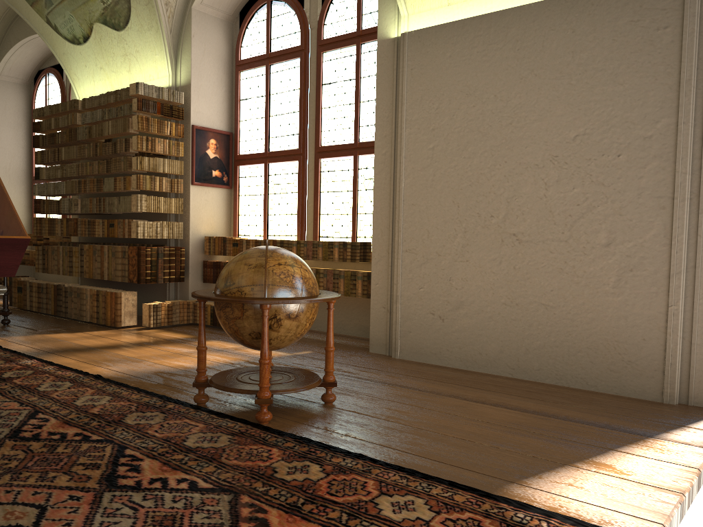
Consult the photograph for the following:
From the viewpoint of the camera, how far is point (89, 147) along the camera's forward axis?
1043 cm

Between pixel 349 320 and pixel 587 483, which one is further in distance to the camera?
pixel 349 320

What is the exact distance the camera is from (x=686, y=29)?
18.0 feet

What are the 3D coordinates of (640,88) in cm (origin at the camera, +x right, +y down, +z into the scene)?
(274, -177, 575)

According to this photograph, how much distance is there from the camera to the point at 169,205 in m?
9.93

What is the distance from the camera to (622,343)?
19.4 ft

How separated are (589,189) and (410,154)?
2193mm

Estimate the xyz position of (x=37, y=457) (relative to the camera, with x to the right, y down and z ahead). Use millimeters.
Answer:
(-2000, 1157, 3876)

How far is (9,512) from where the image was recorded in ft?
10.1

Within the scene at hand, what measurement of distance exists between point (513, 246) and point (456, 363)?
152cm

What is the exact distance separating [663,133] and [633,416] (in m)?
2.61

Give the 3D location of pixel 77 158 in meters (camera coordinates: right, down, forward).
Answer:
(-4.79, -2.06, 10.67)

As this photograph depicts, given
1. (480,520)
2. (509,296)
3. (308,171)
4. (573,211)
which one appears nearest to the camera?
(480,520)

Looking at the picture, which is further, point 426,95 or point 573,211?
point 426,95

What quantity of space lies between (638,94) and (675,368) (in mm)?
2600

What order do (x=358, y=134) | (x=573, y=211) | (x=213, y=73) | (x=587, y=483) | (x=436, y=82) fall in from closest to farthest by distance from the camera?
(x=587, y=483) < (x=573, y=211) < (x=436, y=82) < (x=358, y=134) < (x=213, y=73)

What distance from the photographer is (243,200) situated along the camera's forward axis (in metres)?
10.7

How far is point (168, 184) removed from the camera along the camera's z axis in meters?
9.90

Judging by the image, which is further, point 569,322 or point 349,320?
point 349,320

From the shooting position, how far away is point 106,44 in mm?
10998

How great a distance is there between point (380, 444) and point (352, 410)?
2.91 ft

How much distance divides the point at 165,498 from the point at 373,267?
16.2 ft

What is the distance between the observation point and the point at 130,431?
14.5 feet
